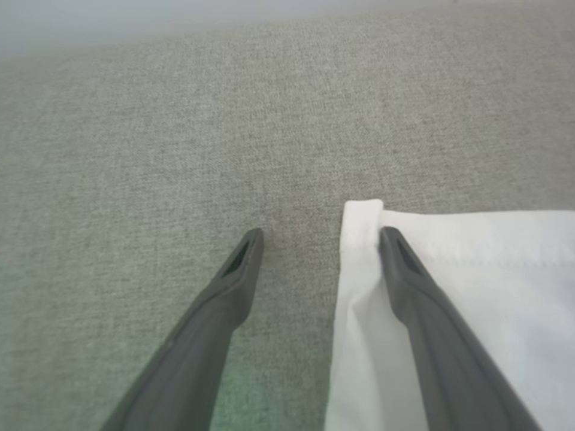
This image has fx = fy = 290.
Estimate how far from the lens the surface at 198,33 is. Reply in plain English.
The surface at 198,33 is at a depth of 14.6 centimetres.

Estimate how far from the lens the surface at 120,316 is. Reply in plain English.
The surface at 120,316 is at a depth of 9.6 centimetres.

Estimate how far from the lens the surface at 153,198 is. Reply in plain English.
The surface at 153,198 is at a depth of 11.0 centimetres.

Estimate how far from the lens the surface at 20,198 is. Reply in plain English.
The surface at 20,198 is at a depth of 11.6 centimetres.

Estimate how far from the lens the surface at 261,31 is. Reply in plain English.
The surface at 261,31 is at a depth of 14.3 centimetres.

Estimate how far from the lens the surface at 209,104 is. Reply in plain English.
The surface at 209,104 is at a depth of 12.6 centimetres.

